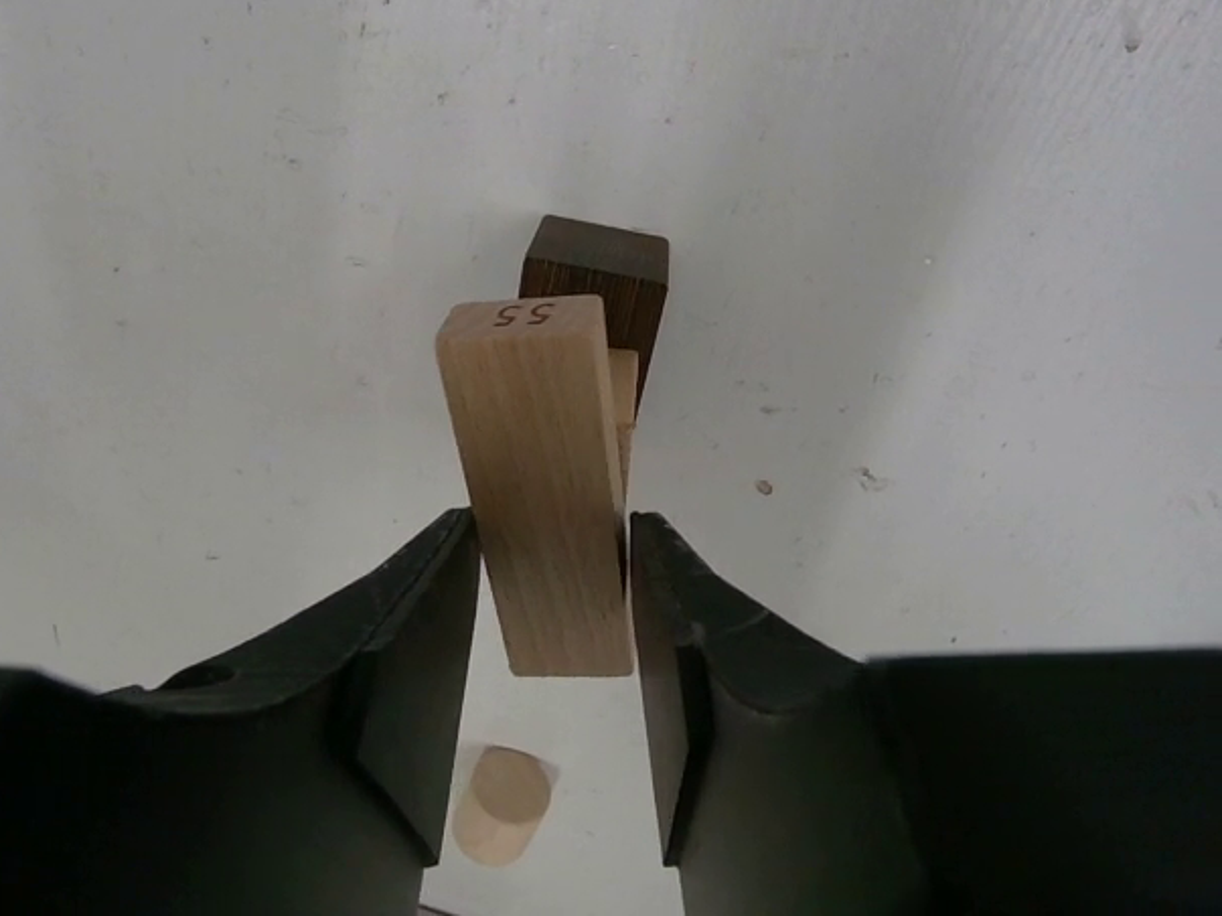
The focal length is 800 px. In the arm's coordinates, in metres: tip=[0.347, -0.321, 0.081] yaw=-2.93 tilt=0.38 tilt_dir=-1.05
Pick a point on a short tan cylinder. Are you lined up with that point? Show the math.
Short tan cylinder: at (503, 805)
Going straight down, the gripper lands at: (548, 527)
Gap right in the picture ≈ -0.028 m
Gap up in the picture ≈ -0.155 m
Picture right, in the arm's axes = (cos(yaw), sin(yaw)) = (cos(-2.93), sin(-2.93)) = (-0.978, -0.210)
Picture up, in the arm's axes = (-sin(yaw), cos(yaw)) = (0.210, -0.978)
Move = gap right · picture right + gap up · picture up = -0.028 · (-0.978, -0.210) + (-0.155) · (0.210, -0.978) = (-0.005, 0.157) m
New position = tip + move = (0.347, -0.321) + (-0.005, 0.157) = (0.342, -0.164) m
Distance to move = √((-0.005)² + 0.157²) = 0.157 m
Lined up (within 0.02 m)? 0.157 ≥ 0.02, so no
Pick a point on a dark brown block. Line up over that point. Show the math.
Dark brown block: at (576, 256)
Going straight down, the gripper lands at: (548, 527)
Gap right in the picture ≈ 0.002 m
Gap up in the picture ≈ 0.041 m
Picture right, in the arm's axes = (cos(yaw), sin(yaw)) = (cos(-2.93), sin(-2.93)) = (-0.978, -0.210)
Picture up, in the arm's axes = (-sin(yaw), cos(yaw)) = (0.210, -0.978)
Move = gap right · picture right + gap up · picture up = 0.002 · (-0.978, -0.210) + 0.041 · (0.210, -0.978) = (0.007, -0.041) m
New position = tip + move = (0.347, -0.321) + (0.007, -0.041) = (0.354, -0.362) m
Distance to move = √(0.007² + (-0.041)²) = 0.042 m
Lined up already (within 0.02 m)? 0.042 ≥ 0.02, so no
